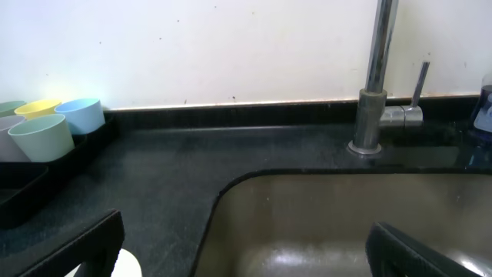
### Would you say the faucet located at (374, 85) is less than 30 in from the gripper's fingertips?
yes

